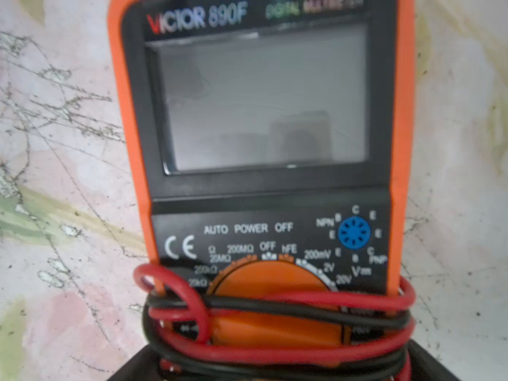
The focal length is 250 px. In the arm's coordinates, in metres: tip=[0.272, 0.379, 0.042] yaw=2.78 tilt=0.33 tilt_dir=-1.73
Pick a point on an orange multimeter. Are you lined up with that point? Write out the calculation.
Orange multimeter: pixel (256, 187)
Where the gripper would land: (277, 357)
Error right in the picture: about -0.005 m
Error up in the picture: about 0.062 m
Picture right, in the arm's axes = (cos(yaw), sin(yaw)) = (cos(2.78), sin(2.78)) = (-0.935, 0.354)
Picture up, in the arm's axes = (-sin(yaw), cos(yaw)) = (-0.354, -0.935)
Move = error right * picture right + error up * picture up = -0.005 * (-0.935, 0.354) + 0.062 * (-0.354, -0.935) = (-0.017, -0.060) m
Goal = tip + move = (0.272, 0.379) + (-0.017, -0.060) = (0.255, 0.319) m
Length of the move = sqrt((-0.017)^2 + (-0.060)^2) = 0.062 m
Lined up (within 0.02 m)? 0.062 >= 0.02, so no
